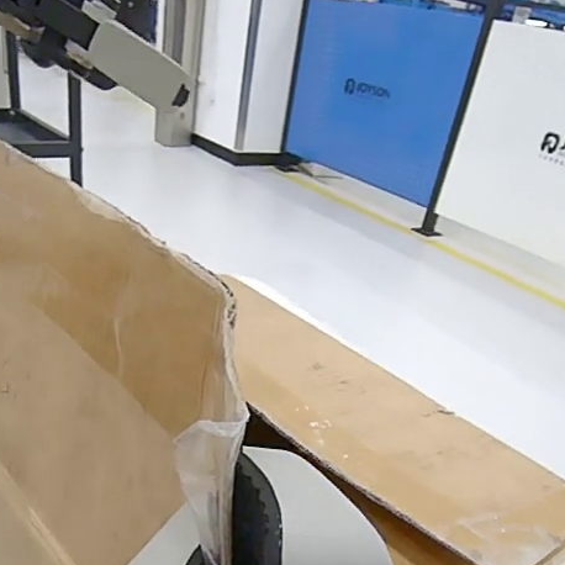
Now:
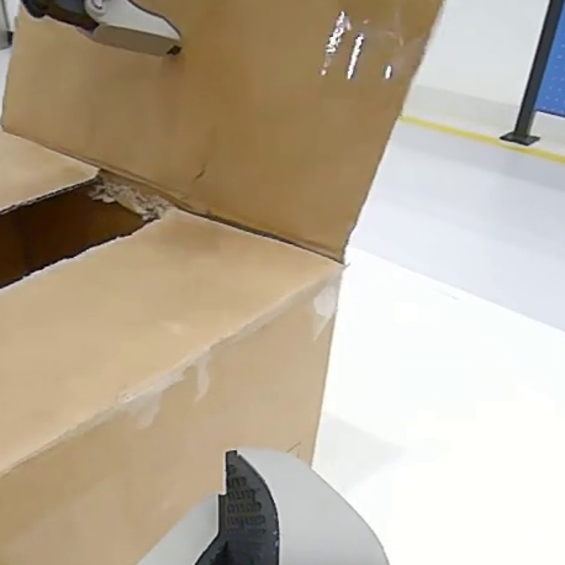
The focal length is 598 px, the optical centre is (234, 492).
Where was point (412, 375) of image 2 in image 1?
out of view
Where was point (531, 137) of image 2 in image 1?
out of view
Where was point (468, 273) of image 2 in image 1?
out of view
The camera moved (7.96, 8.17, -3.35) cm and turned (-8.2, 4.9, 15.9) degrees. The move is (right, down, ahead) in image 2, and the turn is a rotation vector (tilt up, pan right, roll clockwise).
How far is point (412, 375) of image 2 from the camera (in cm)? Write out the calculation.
Same point in image 1: out of view, so can't triangulate
Depth ~ 48.9 cm
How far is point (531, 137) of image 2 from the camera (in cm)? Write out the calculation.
Same point in image 1: out of view, so can't triangulate
Depth ~ 250.5 cm
